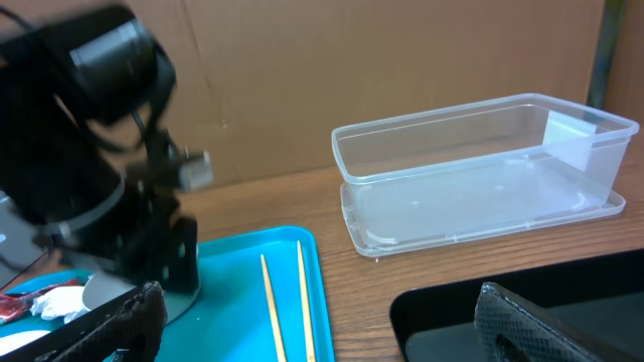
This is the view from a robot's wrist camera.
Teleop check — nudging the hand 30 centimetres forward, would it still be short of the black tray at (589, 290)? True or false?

False.

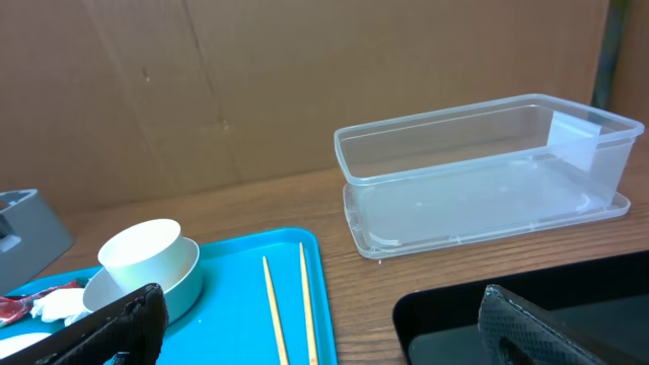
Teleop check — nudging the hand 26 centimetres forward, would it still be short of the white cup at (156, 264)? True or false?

False.

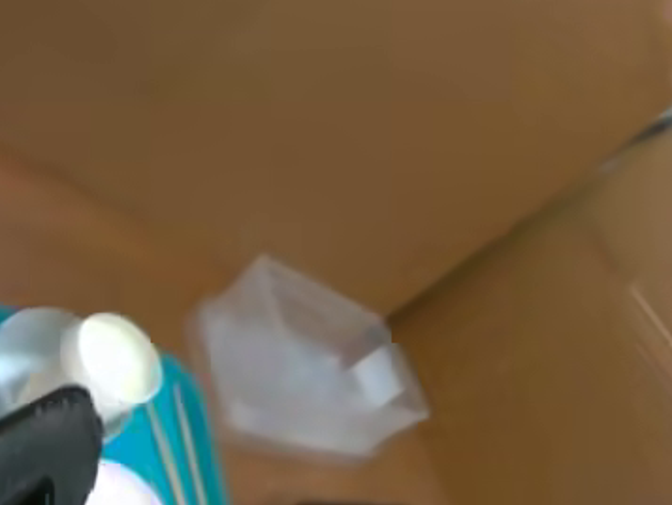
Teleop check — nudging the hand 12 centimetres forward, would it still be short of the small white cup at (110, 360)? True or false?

True.

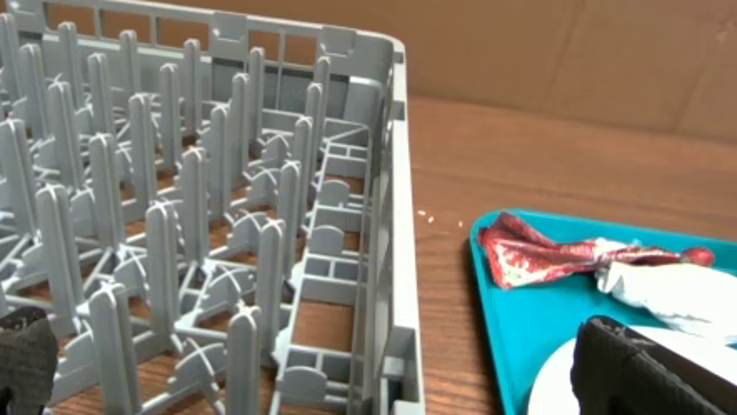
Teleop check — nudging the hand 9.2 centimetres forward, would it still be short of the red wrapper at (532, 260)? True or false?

True.

